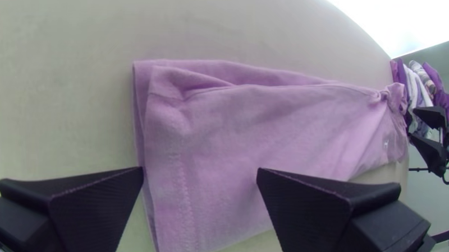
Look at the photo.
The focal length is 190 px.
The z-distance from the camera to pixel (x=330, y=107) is 0.194m.
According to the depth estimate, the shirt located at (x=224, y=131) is 0.130m from the camera.
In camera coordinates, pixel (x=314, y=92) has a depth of 0.177m.
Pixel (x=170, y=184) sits 0.112m from the camera.
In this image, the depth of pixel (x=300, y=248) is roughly 0.066m.
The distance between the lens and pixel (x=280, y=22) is 0.188m.
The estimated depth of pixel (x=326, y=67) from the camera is 0.218m.
